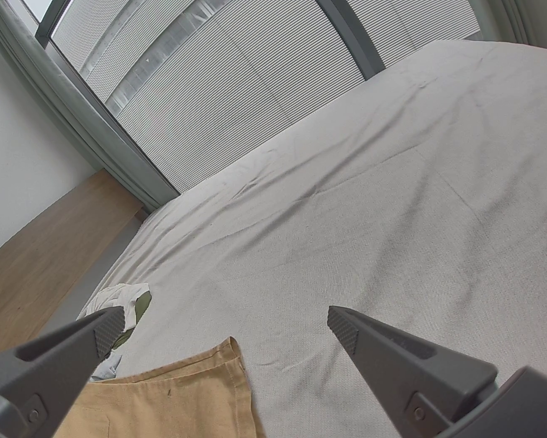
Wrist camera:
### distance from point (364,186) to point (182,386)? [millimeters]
431 mm

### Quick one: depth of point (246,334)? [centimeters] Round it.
29 cm

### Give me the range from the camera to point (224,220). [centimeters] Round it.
61 cm

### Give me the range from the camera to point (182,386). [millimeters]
249 mm

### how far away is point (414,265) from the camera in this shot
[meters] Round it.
0.23 m

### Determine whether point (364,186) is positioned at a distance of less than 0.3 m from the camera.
no

